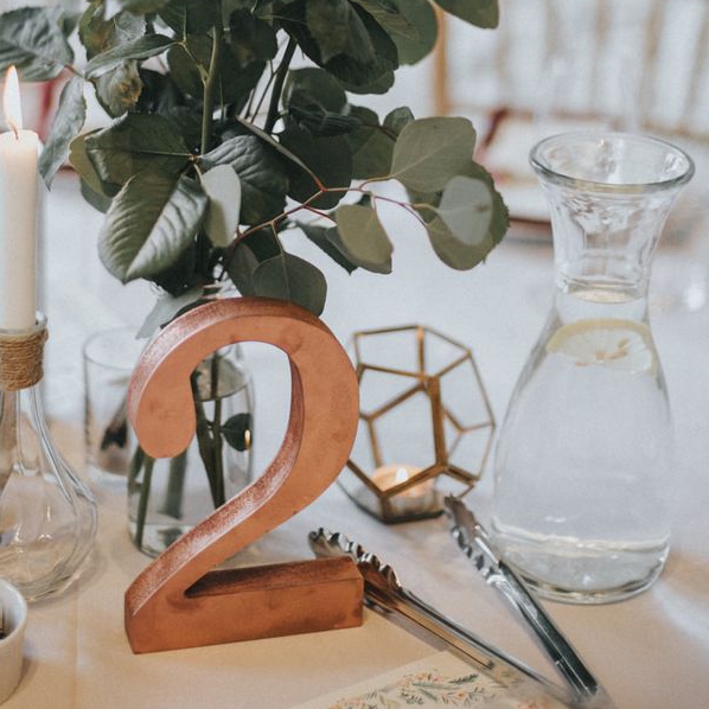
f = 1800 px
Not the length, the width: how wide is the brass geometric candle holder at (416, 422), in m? 0.083
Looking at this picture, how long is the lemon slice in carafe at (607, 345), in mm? 59
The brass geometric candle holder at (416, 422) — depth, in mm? 1124
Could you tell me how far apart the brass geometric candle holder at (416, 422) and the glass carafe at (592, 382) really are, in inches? 5.8
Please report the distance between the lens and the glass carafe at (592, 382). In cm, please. 100.9
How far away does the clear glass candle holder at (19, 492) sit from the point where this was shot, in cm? 100.1
